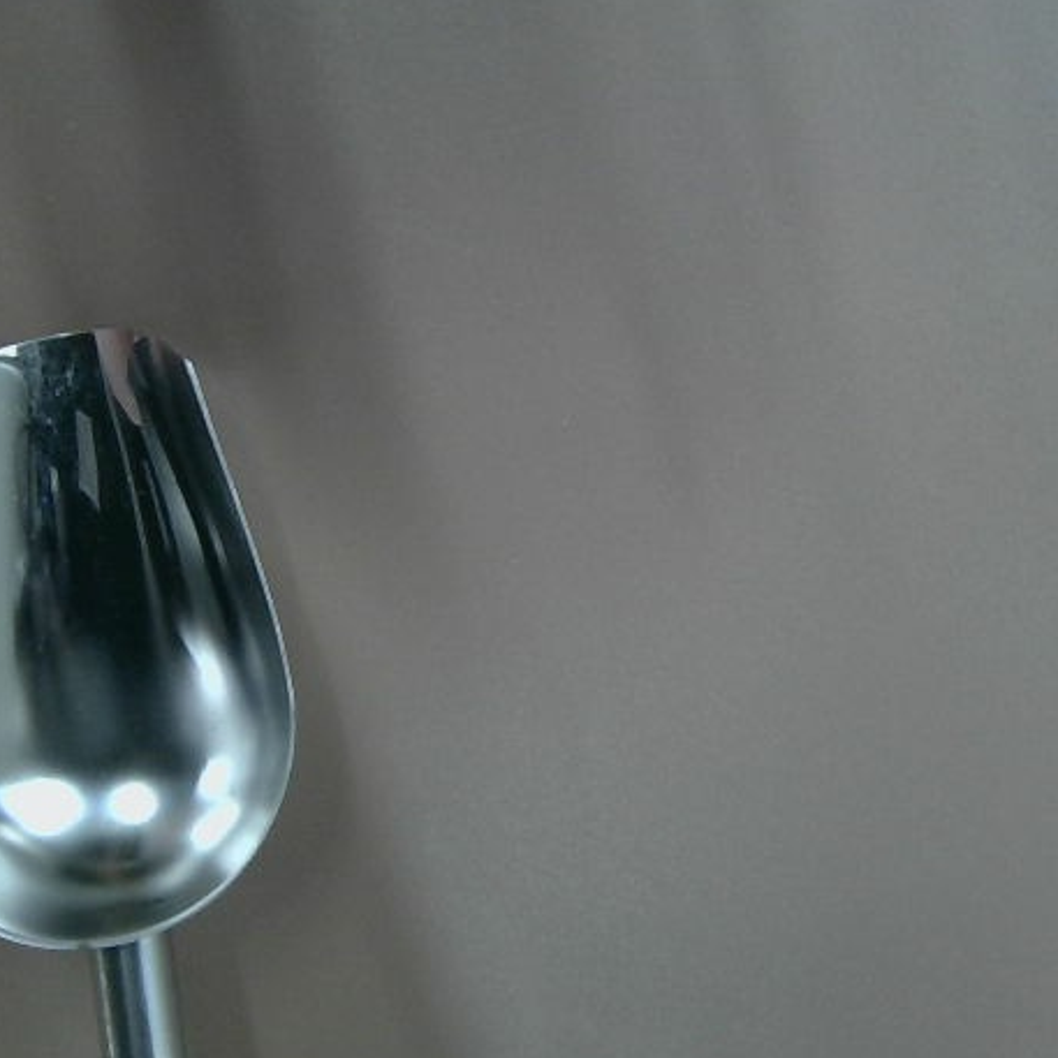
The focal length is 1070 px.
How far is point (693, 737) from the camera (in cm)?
29.5
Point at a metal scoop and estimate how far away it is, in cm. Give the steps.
Pixel: (86, 732)
Endpoints: (86, 334), (86, 945)
Size in pixels = 945 - 334 = 611 px
Physical size ≈ 14.6 cm
Depth = focal length × physical size / size in pixels = 1070 × 14.6 / 611 = 25.6 cm
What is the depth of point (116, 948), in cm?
25.2
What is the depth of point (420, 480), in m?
0.285
